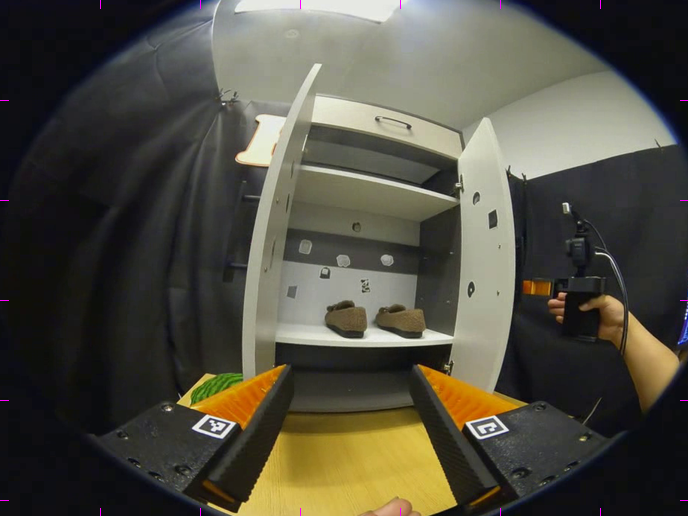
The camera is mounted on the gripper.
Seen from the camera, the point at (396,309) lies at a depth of 0.635 meters.
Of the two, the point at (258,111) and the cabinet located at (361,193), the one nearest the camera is the cabinet located at (361,193).
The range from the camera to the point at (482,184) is 0.480 meters.
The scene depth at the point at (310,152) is 0.705 meters.
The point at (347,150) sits 0.680 meters from the camera.
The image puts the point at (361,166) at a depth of 0.775 meters.
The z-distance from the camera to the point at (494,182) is 0.424 meters.
